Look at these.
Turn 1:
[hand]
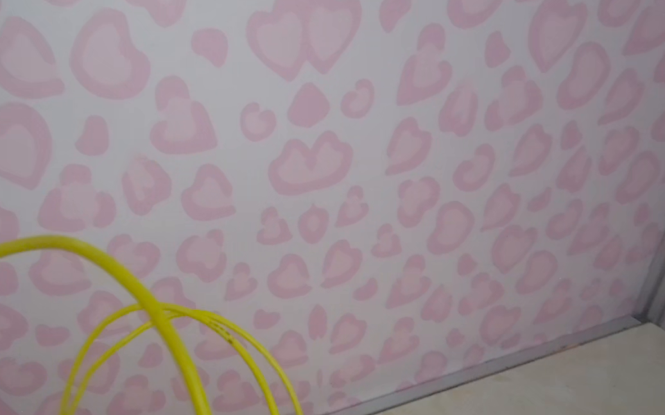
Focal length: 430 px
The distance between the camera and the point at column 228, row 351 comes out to 546 mm.
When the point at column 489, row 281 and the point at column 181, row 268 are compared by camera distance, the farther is the point at column 489, row 281.
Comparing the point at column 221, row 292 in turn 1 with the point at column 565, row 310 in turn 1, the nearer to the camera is the point at column 221, row 292 in turn 1.
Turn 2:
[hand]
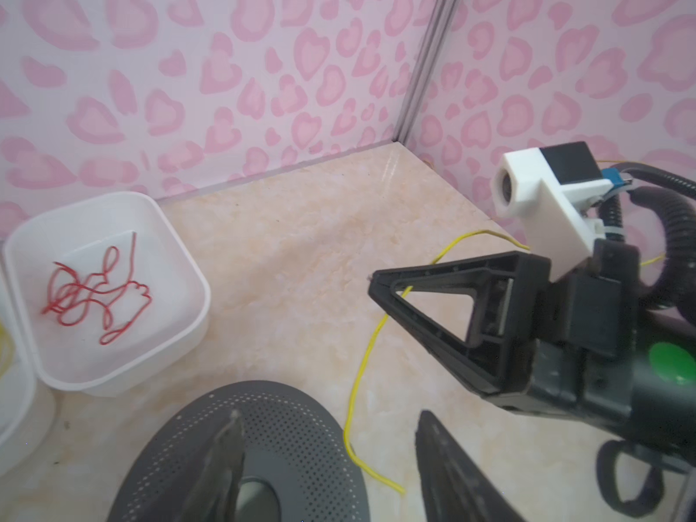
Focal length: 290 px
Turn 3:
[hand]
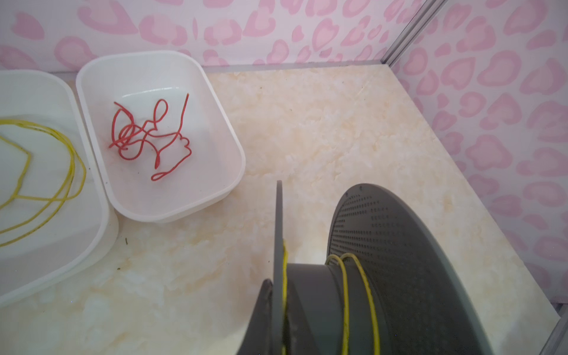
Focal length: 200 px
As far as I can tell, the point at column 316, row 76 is 505 mm from the camera.
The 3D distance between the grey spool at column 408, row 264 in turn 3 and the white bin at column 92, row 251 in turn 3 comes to 273 mm.
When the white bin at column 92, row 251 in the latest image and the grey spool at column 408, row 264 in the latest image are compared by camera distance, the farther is the white bin.
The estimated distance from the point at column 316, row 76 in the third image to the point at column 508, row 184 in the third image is 547 mm.
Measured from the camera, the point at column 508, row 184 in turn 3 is 500 mm away.
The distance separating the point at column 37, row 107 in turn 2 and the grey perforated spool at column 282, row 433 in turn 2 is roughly 464 mm.
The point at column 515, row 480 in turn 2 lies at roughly 348 mm from the camera.
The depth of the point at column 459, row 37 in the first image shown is 548 mm.
